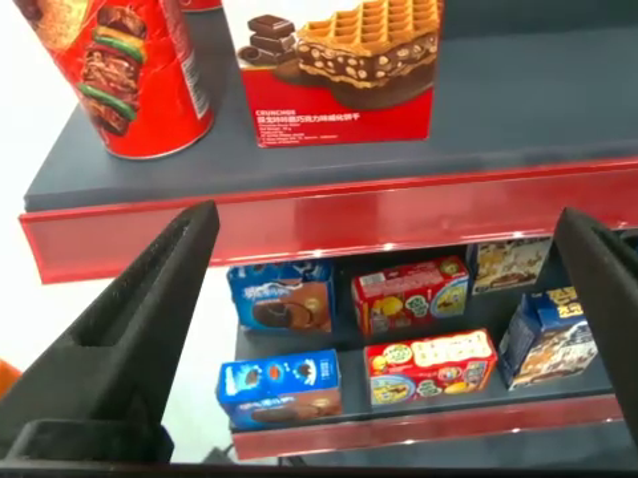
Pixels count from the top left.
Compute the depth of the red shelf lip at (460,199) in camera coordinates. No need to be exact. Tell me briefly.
The depth is 22 cm.
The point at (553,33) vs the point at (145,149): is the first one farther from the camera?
Yes.
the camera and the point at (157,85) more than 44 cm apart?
No.
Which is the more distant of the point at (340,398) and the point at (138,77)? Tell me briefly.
The point at (340,398) lies farther out.
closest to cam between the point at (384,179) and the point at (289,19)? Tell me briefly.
The point at (289,19) is closer.
